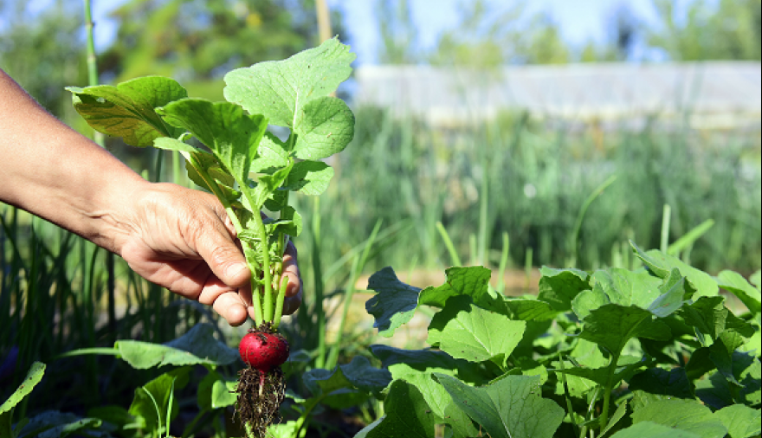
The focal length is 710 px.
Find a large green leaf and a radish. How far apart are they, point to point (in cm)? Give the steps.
Large green leaf: at (300, 97), depth ≈ 41.6 cm
Radish: at (263, 351), depth ≈ 39.7 cm
Gap in the image plane ≈ 14.6 cm
Depth gap = 41.6 − 39.7 = 1.9 cm
Straight-line distance = √(gap in the image plane² + depth gap²) = √(14.6² + 1.9²) = 14.7 cm
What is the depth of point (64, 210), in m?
0.47
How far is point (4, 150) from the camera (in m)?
0.45
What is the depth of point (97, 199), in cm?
46.3
